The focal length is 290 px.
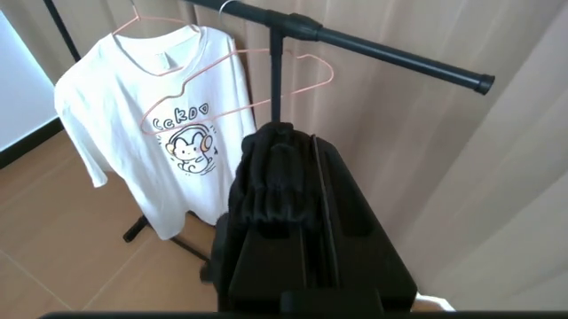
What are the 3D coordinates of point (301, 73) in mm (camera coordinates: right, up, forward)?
(52, 237, 801)

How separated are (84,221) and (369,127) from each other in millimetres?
1569

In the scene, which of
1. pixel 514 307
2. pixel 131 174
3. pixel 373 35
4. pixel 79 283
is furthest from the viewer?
pixel 79 283

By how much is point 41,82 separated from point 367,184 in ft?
6.481

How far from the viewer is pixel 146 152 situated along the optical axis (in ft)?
2.767

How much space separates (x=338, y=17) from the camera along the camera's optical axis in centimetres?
63.5

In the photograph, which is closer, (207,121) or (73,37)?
(207,121)

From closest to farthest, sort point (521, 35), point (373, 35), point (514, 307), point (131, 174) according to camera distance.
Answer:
1. point (521, 35)
2. point (373, 35)
3. point (131, 174)
4. point (514, 307)

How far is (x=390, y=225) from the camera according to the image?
1.046m

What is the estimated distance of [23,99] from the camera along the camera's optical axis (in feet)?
5.500

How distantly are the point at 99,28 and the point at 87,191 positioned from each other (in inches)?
38.23

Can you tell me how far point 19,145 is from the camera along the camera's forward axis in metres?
1.756

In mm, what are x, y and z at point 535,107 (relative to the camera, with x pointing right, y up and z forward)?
(486, 100, 549)

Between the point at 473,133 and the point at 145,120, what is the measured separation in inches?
32.52

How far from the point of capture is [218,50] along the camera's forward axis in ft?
2.581

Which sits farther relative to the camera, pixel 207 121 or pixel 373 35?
pixel 207 121

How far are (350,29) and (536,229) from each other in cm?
69.5

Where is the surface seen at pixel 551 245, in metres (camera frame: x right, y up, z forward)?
(0.698, -0.222, 0.744)

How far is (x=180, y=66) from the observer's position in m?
0.750

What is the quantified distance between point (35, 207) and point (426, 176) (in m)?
1.960

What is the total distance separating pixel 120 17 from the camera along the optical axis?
3.334 ft

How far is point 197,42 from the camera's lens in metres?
0.741

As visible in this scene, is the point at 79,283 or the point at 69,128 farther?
the point at 79,283
